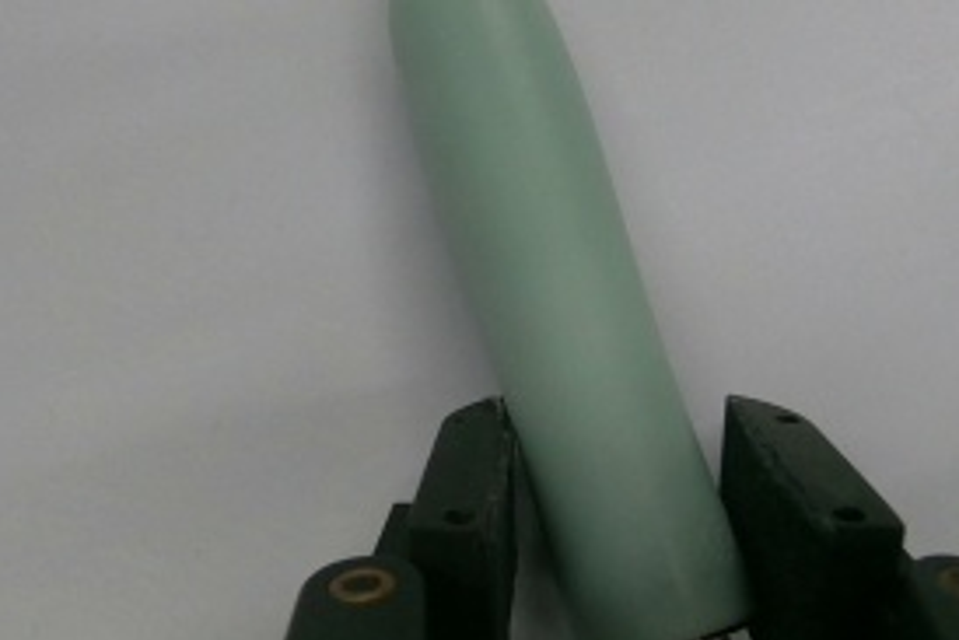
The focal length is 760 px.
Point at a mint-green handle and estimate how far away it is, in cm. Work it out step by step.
Pixel: (505, 134)
Edge pixels: (488, 338), (641, 288)
Span in pixels = √((641 − 488)² + (338 − 288)²) = 161 px
Actual span ≈ 1.8 cm
Distance = focal length × actual span ÷ span in pixels = 760 × 1.8 ÷ 161 = 8.5 cm
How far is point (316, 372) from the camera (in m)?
0.113
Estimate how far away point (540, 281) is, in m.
0.083
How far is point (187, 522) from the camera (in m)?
0.108
